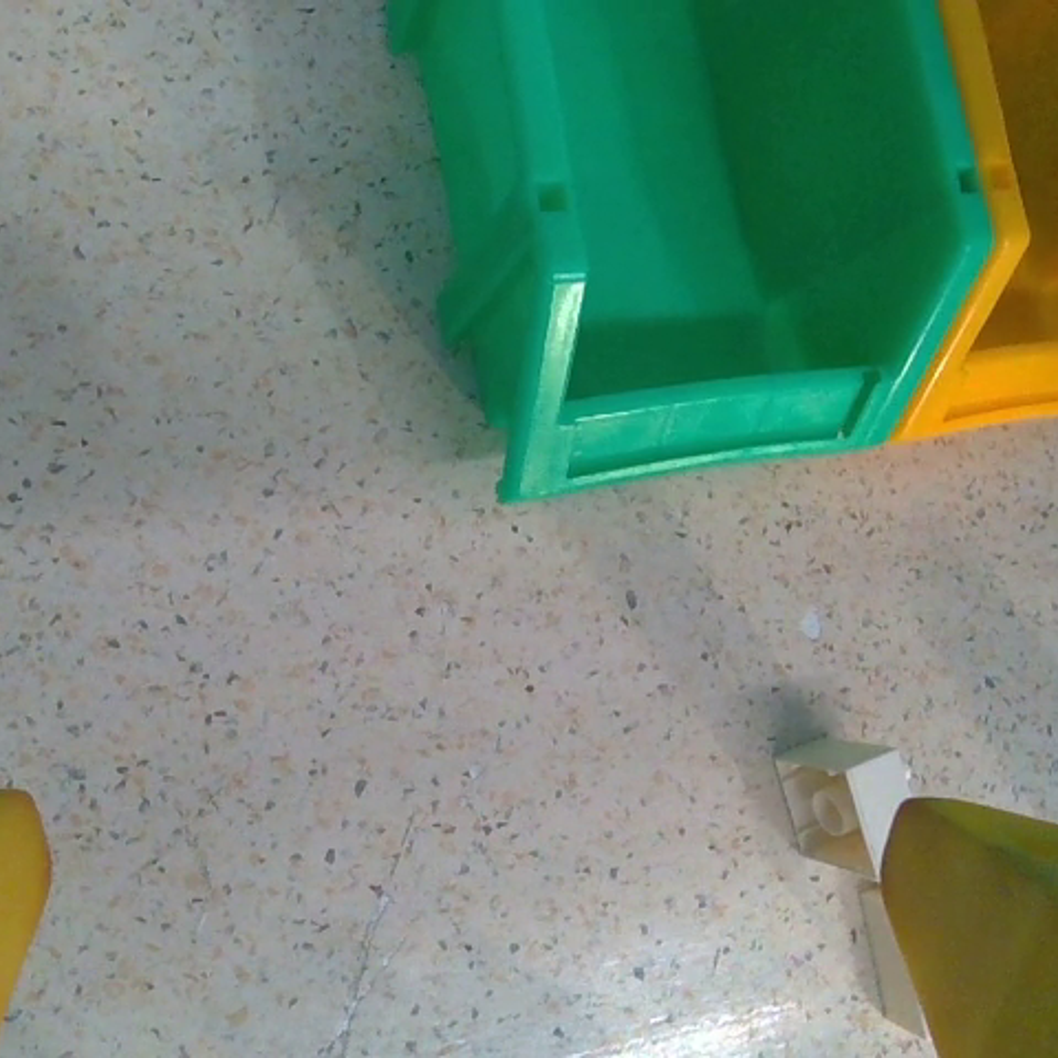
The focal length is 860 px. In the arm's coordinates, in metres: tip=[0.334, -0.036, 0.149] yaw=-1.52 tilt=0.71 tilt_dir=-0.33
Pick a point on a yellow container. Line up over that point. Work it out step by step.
Yellow container: pixel (1039, 369)
Going straight down, the gripper lands at: (304, 748)
Error right in the image ≈ 0.212 m
Error up in the image ≈ 0.111 m
Image right, in the arm's axes = (cos(yaw), sin(yaw)) = (cos(-1.52), sin(-1.52)) = (0.051, -0.999)
Image up, in the arm's axes = (-sin(yaw), cos(yaw)) = (0.999, 0.051)
Move = error right * image right + error up * image up = 0.212 * (0.051, -0.999) + 0.111 * (0.999, 0.051) = (0.122, -0.206) m
Goal = tip + move = (0.334, -0.036) + (0.122, -0.206) = (0.456, -0.242) m
Length of the move = sqrt(0.122^2 + (-0.206)^2) = 0.239 m
Lined up already (within 0.02 m)? 0.239 >= 0.02, so no
